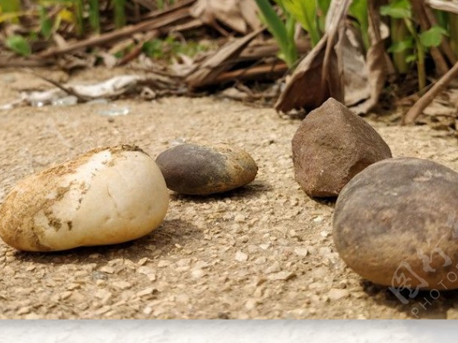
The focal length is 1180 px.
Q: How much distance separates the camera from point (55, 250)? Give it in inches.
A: Roughly 18.6 in.
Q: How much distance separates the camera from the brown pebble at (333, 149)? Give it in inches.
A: Roughly 19.7 in.
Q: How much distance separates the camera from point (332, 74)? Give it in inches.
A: Roughly 23.3 in.
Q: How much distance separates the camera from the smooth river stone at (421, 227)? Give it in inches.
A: Roughly 16.7 in.
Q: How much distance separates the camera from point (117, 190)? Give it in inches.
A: Roughly 18.3 in.
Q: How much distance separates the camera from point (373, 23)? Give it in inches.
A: Roughly 24.2 in.
